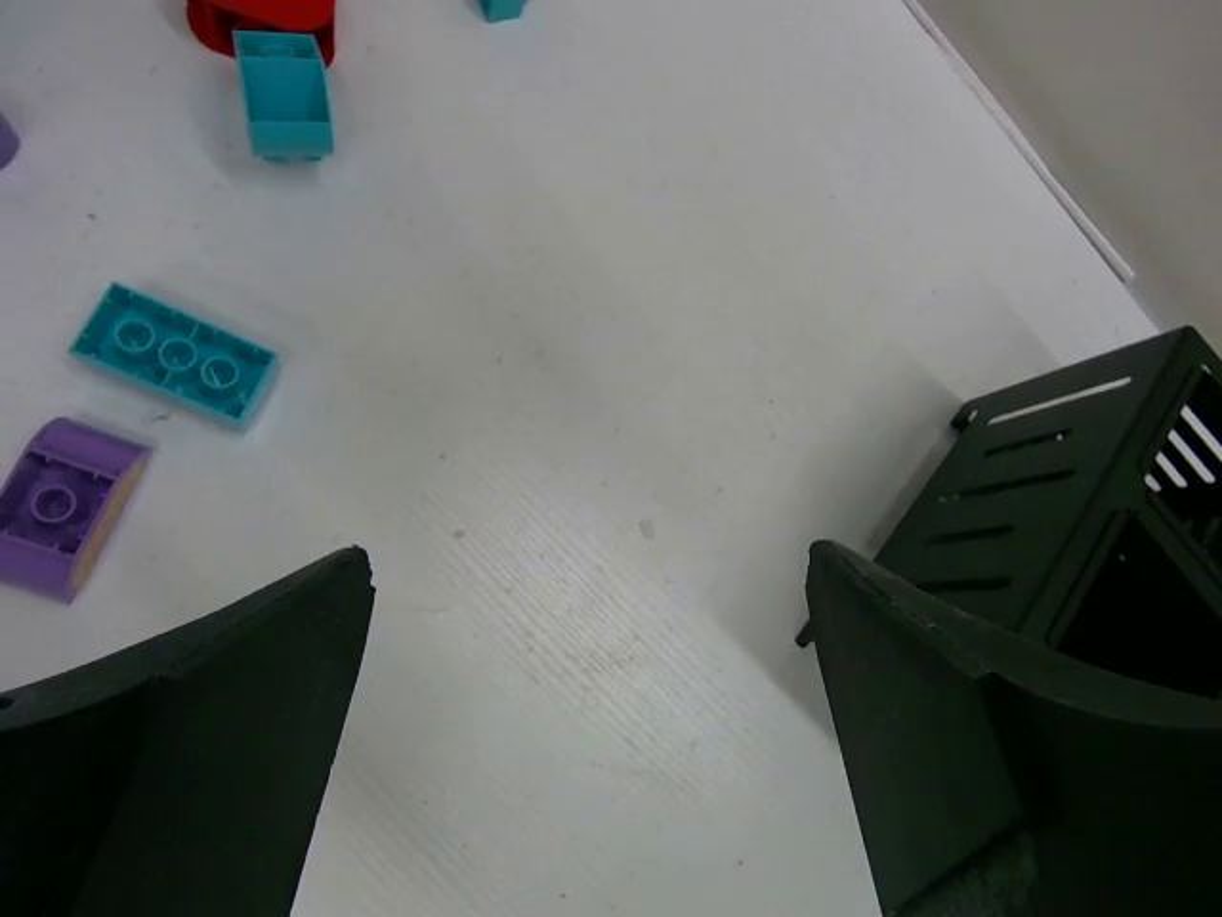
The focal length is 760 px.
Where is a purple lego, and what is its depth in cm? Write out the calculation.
Position in the image: (69, 486)
Opposite edges: (19, 582), (98, 430)
Size in pixels = √((98 - 19)² + (582 - 430)²) = 171 px
Real size ≈ 5.8 cm
Distance = focal length · real size / size in pixels = 760 · 5.8 / 171 = 25.8 cm
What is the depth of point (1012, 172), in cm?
50.6
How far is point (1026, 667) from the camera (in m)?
0.083
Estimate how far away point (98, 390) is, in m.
0.291
